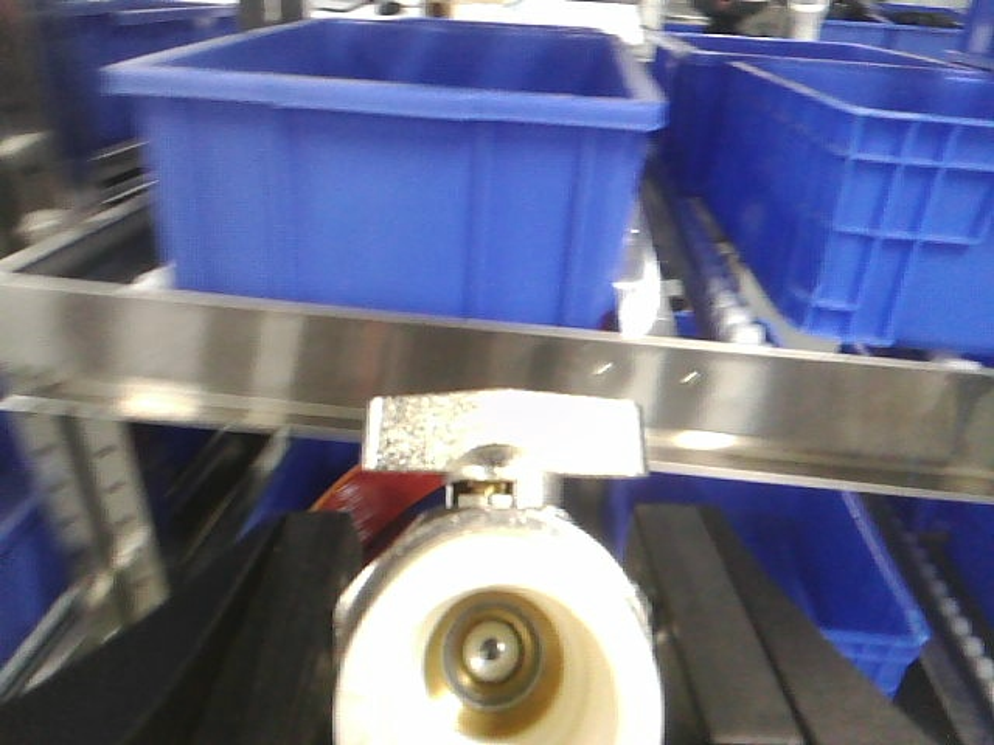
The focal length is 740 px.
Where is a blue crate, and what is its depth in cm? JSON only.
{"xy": [420, 166], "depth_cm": 45.4}
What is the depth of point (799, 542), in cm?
79.6
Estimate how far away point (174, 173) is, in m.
0.52
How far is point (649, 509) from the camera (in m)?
0.10
